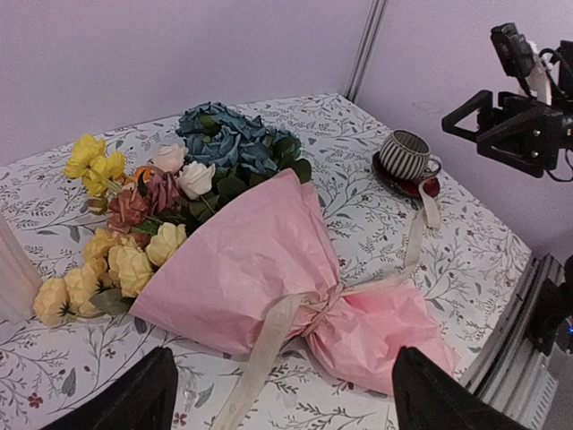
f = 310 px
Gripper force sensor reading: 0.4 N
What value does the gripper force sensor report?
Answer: The gripper force sensor reports 0.4 N.
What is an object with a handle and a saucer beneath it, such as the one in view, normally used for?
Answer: Drinking hot beverages
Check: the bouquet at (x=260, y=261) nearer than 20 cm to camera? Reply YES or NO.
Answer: NO.
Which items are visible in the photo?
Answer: Wrapped bouquet, ribbon, striped cup, saucer, robot arm
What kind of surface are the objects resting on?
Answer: A white surface with a leafy pattern
